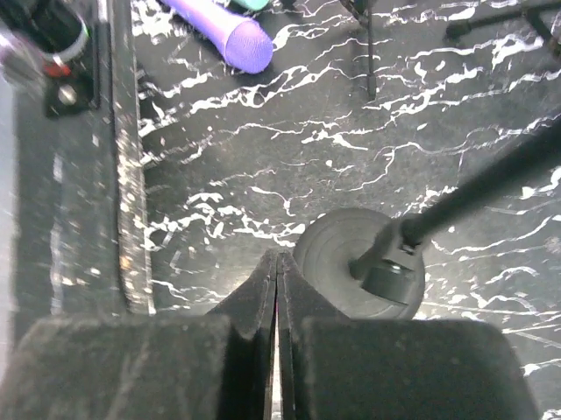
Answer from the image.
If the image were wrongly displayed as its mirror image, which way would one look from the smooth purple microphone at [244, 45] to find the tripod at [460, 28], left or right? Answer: left
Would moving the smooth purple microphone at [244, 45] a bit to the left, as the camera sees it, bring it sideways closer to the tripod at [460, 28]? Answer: no
